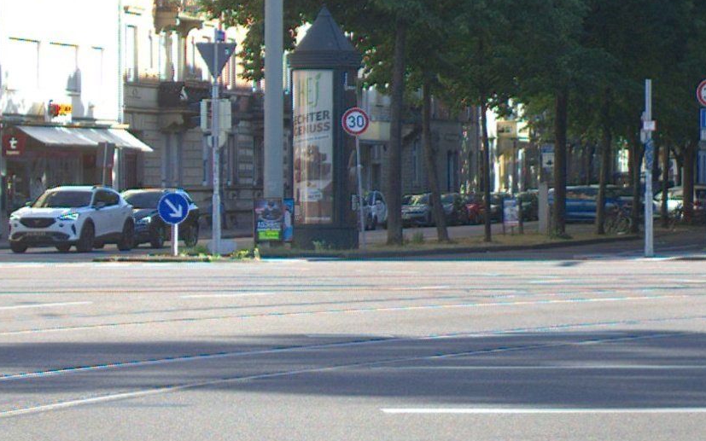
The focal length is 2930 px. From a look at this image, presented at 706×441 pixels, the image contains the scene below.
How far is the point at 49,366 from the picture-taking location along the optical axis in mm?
20062

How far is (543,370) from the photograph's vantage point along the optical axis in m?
20.0

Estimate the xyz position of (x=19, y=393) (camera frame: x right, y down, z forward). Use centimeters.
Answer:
(-206, 106, 1799)

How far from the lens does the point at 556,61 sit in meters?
79.7

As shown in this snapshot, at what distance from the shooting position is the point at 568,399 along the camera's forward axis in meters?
18.0

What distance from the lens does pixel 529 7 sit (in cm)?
6895

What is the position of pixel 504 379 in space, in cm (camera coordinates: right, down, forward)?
(99, 104, 1934)

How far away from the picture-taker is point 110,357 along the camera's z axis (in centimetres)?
2111

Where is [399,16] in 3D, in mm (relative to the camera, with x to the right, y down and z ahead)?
(1107, -4888, 70651)

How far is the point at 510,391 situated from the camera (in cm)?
1854

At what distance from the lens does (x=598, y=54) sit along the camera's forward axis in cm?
7954

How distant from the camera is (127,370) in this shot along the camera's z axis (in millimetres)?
19782
